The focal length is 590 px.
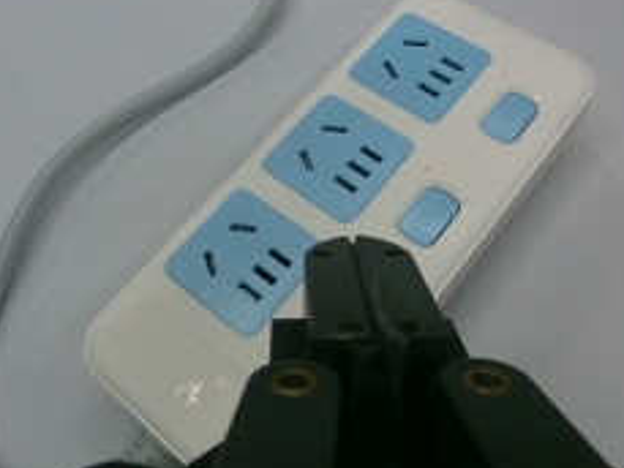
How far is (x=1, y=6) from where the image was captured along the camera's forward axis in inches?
10.23

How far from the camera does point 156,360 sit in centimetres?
15.6

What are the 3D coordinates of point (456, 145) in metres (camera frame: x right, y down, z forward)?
(0.043, -0.026, 0.176)

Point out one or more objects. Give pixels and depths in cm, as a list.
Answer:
- power strip (546, 69): 18.5 cm

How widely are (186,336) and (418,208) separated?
0.073 meters

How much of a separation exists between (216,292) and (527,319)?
95 millimetres

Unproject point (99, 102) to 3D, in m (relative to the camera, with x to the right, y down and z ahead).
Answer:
(-0.084, -0.052, 0.232)

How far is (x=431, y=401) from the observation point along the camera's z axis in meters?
0.076

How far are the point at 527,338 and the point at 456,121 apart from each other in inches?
2.74

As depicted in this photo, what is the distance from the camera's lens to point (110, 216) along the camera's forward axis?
0.209 meters

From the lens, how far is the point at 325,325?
0.085m

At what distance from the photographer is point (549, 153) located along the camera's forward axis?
17.4cm

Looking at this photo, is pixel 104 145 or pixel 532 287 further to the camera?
pixel 104 145

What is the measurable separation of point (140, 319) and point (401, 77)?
10.9 centimetres

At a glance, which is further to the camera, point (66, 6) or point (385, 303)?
point (66, 6)

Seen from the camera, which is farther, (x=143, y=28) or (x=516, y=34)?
(x=143, y=28)

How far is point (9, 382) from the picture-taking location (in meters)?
0.186

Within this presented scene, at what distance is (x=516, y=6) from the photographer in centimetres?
23.6
